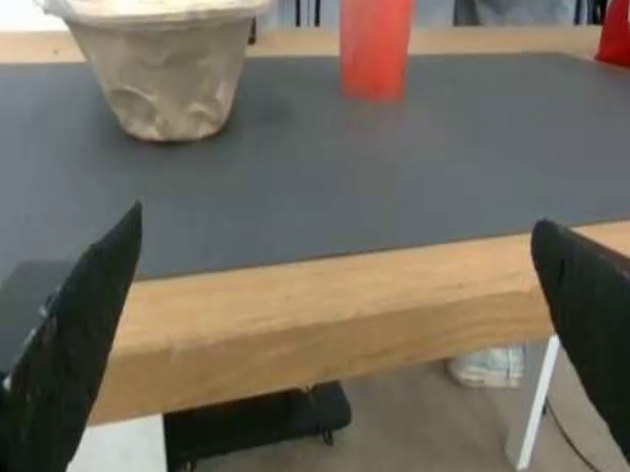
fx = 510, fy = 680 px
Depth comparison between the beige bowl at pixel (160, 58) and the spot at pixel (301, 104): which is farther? Looks like the spot at pixel (301, 104).
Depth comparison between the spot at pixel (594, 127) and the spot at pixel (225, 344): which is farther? Looks like the spot at pixel (594, 127).
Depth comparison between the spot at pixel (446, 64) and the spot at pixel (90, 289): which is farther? Looks like the spot at pixel (446, 64).
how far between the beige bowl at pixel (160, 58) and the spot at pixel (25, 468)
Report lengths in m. 0.223 m
